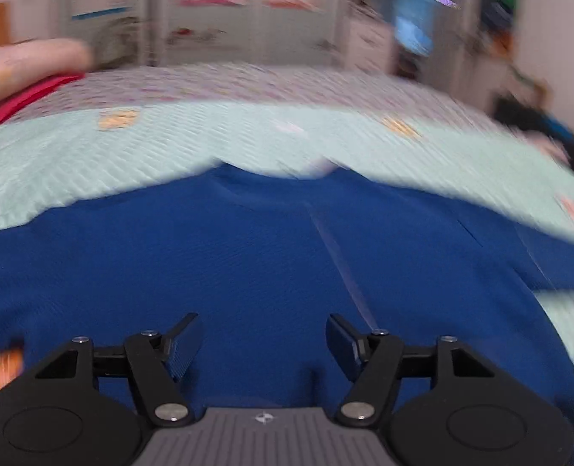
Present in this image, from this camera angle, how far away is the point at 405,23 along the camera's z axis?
2072 millimetres

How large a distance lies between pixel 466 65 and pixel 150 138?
2761 mm

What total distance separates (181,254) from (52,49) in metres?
1.124

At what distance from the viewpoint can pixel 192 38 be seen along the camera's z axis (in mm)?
1801

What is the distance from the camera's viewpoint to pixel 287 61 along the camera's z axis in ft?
6.534

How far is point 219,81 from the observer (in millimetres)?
856

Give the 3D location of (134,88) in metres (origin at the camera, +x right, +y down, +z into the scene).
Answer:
(-0.430, -0.424, 0.763)

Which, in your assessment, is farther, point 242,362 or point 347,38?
point 347,38

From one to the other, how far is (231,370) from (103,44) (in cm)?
245.2

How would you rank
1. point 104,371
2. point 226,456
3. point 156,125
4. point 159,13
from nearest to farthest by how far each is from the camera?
point 226,456
point 104,371
point 156,125
point 159,13

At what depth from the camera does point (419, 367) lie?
0.308ft

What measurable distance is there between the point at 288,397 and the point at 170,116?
53.3 centimetres

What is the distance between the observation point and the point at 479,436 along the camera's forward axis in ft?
0.143

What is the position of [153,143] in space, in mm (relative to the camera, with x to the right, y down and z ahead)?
(-194, -134, 421)

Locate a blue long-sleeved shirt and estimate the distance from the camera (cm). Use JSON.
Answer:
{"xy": [252, 252], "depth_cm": 25.3}

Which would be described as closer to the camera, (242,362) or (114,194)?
(242,362)

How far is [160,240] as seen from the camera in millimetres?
249

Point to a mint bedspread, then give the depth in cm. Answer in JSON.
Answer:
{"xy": [99, 155], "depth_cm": 37.4}

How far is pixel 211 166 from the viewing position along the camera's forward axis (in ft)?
1.240
